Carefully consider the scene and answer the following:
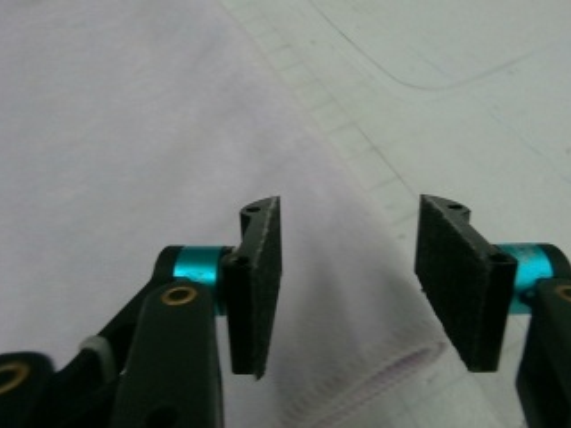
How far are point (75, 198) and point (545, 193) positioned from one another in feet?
0.662

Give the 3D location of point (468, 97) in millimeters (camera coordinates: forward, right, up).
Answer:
(181, 88, 56)

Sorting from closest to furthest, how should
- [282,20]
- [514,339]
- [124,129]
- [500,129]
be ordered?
[514,339] < [500,129] < [124,129] < [282,20]

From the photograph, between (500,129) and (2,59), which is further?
(2,59)

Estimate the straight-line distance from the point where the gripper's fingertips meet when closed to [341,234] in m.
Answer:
0.039

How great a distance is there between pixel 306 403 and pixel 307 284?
0.130 feet

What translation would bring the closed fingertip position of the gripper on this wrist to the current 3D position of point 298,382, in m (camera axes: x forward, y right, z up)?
(0.011, -0.012, -0.047)

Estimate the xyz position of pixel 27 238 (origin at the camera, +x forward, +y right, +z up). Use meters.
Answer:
(0.175, -0.112, -0.010)

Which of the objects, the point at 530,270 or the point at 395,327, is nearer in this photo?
the point at 530,270

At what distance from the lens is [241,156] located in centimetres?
18.1

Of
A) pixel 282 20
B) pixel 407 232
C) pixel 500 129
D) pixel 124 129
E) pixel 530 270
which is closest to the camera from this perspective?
pixel 530 270

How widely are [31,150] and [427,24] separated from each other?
0.227m

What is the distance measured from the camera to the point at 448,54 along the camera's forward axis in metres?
0.200

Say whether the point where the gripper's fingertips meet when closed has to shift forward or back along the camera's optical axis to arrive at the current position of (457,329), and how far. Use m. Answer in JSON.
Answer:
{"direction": "back", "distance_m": 0.032}

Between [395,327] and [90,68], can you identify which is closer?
[395,327]

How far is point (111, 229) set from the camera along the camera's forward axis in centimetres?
17.0

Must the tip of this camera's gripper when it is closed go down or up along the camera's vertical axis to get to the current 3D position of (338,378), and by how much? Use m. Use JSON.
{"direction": "down", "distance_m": 0.045}

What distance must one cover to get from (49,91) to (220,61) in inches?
4.05

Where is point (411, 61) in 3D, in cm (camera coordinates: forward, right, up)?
(20.2, 6.7, 8.1)

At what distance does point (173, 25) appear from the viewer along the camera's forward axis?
25.6 centimetres

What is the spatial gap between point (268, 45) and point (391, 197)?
0.419 ft

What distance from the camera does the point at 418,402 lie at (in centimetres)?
11.6

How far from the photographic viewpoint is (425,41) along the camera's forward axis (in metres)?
0.209

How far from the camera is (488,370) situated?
74 millimetres

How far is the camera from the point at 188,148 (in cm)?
18.9

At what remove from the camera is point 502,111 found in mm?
173

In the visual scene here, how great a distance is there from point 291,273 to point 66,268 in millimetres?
93
